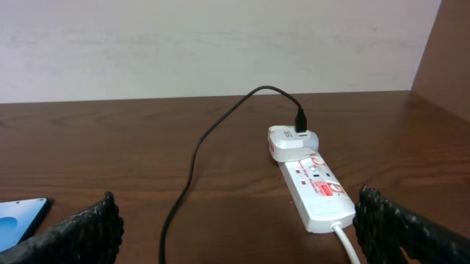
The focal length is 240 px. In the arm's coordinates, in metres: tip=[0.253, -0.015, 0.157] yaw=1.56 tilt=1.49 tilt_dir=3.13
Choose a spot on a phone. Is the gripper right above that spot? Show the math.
Phone: at (23, 213)
Going straight down, the gripper lands: below the picture
Offset right in the picture ≈ -0.255 m
Offset up in the picture ≈ 0.135 m
Picture right, in the arm's axes = (cos(yaw), sin(yaw)) = (cos(1.56), sin(1.56)) = (0.011, 1.000)
Picture up, in the arm's axes = (-sin(yaw), cos(yaw)) = (-1.000, 0.011)
Move = offset right × picture right + offset up × picture up = -0.255 × (0.011, 1.000) + 0.135 × (-1.000, 0.011) = (-0.138, -0.254) m
New position = tip + move = (0.253, -0.015) + (-0.138, -0.254) = (0.115, -0.269) m
Length of the move = √((-0.138)² + (-0.254)²) = 0.289 m
Lined up (within 0.02 m)? 0.289 ≥ 0.02, so no
